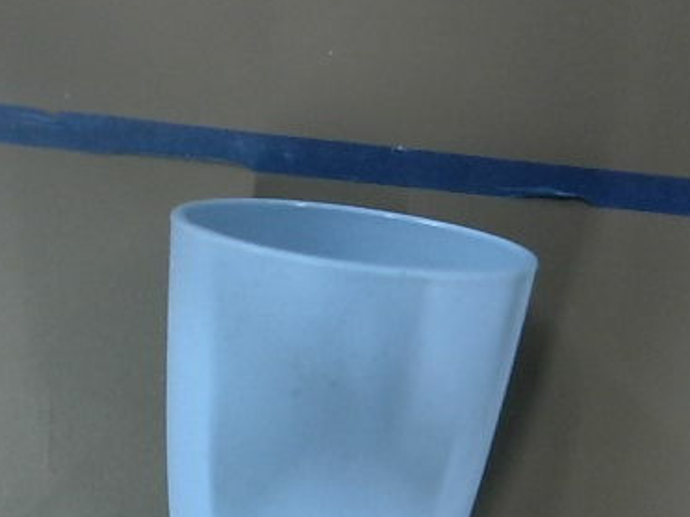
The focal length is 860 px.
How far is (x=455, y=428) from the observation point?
0.548 feet

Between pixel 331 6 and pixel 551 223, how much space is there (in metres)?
0.08

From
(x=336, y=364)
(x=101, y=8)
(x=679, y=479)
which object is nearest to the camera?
(x=336, y=364)

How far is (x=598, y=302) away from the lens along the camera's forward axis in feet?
0.77

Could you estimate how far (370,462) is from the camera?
16.1cm

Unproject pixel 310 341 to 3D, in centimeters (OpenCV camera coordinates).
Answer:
(-0.6, 1.5, 15.5)

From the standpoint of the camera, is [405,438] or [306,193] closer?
[405,438]

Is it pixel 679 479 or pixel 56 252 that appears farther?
pixel 679 479

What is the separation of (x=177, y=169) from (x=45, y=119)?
3.5 centimetres

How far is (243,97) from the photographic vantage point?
0.726 ft

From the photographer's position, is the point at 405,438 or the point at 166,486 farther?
the point at 166,486

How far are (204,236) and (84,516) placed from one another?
11.0 cm

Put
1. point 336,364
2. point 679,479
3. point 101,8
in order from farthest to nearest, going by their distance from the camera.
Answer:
point 679,479 > point 101,8 > point 336,364

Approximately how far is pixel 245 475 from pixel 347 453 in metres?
0.02

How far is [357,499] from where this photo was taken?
0.16 m

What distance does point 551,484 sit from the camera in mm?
240

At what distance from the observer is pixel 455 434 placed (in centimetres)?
16.8

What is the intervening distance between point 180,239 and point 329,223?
0.05 meters

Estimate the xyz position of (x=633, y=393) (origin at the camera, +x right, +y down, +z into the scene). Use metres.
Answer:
(0.079, 0.037, 0.240)

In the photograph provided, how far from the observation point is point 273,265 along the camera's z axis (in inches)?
6.02

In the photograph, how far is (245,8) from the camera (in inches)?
8.63

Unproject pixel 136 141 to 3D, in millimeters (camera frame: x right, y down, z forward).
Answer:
(-53, -30, 220)

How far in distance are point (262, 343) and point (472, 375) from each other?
41mm
